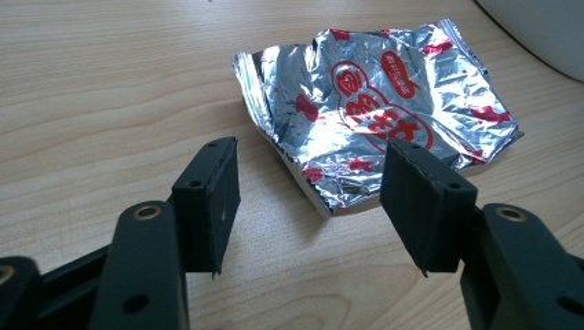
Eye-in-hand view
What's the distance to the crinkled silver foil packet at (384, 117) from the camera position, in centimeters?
around 16.8 centimeters
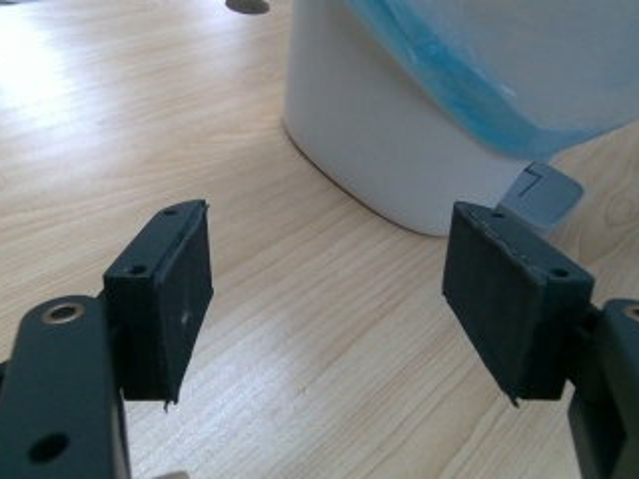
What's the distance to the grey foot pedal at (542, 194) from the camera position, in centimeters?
around 28.2 centimeters
